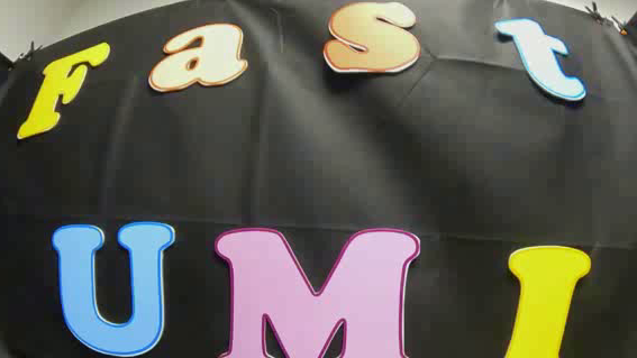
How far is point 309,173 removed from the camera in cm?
67.0

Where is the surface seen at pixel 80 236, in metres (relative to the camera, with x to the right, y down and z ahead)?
(-0.512, 0.112, 0.643)

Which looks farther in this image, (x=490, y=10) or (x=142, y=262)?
(x=490, y=10)

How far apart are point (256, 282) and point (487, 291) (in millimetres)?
418

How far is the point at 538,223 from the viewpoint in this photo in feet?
1.952

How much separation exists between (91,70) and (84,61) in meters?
0.087

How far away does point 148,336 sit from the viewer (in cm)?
57.9

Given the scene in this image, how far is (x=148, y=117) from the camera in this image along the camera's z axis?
74.6 cm

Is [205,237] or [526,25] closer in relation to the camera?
[205,237]

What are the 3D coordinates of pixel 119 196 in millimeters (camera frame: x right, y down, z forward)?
(-417, 24, 676)

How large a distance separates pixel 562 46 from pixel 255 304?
1060 millimetres

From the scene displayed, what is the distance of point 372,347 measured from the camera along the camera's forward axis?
0.552 m

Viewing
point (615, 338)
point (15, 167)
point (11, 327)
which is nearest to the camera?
point (615, 338)

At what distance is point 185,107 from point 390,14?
1.903ft

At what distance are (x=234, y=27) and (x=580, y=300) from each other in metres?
1.063

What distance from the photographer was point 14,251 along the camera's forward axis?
65.8cm

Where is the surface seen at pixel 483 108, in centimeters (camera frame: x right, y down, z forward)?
(34.1, -18.3, 69.1)

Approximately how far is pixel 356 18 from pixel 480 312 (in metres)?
0.825

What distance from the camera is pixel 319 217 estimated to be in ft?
2.094

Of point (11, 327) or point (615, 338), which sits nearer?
point (615, 338)

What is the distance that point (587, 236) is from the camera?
22.54 inches

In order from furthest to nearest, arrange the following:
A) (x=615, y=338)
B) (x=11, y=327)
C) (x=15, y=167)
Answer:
(x=15, y=167) > (x=11, y=327) > (x=615, y=338)

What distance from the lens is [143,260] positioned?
623 mm
